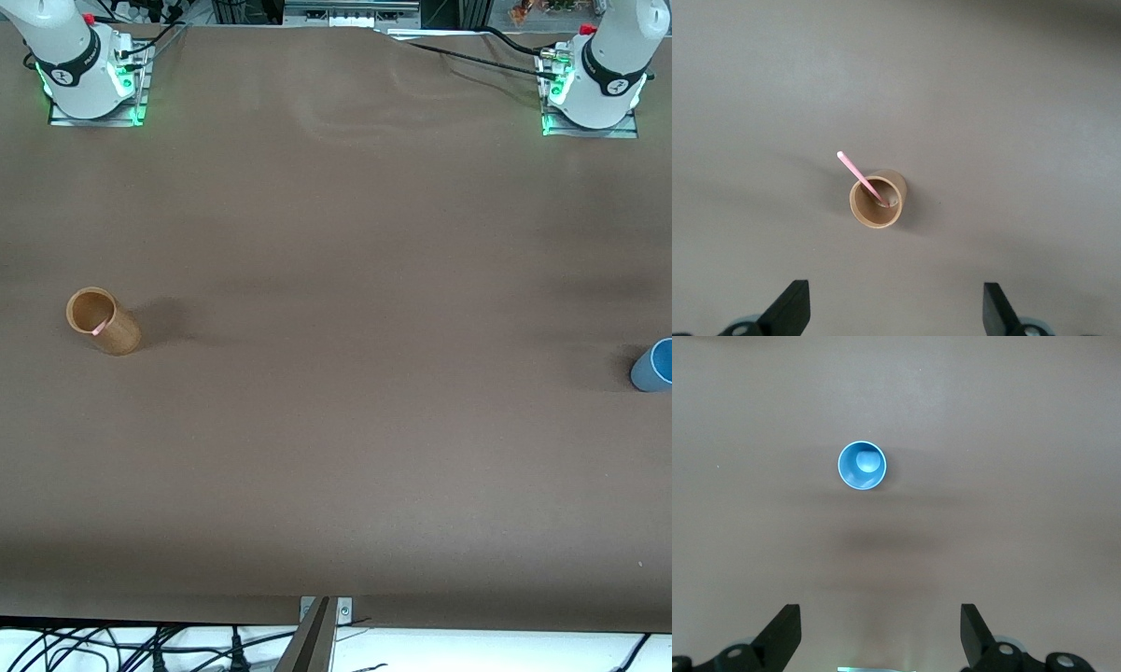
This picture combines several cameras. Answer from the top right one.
Which direction, left or right, aligns the end effector with the pink chopstick at (859, 175)?
=> Left
What vertical offset, in the gripper frame, lies between the pink chopstick at (859, 175) and the gripper's approach axis? I need it in inches.
=> Up by 1.5 in
How much more must the gripper move forward for its fingers to be level with the pink chopstick at (859, 175)? I need it in inches.
=> Approx. 10.4 in
